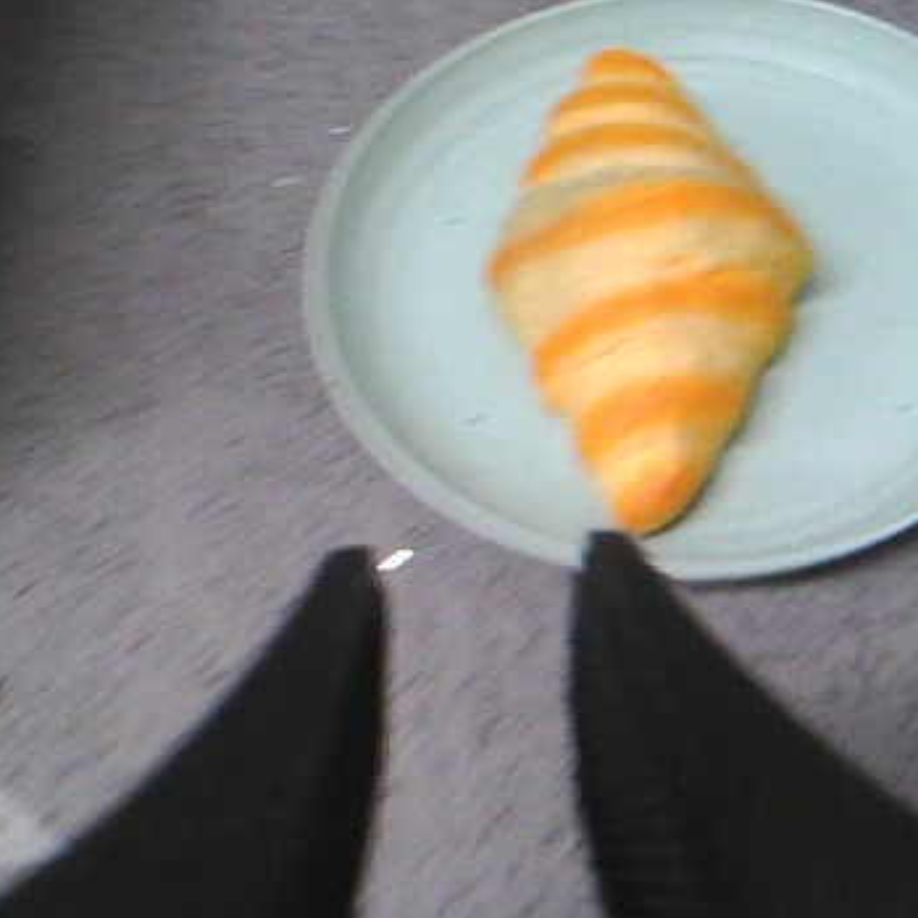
- range to the striped golden bread: 12 in
- the striped golden bread left-right relation to gripper: right
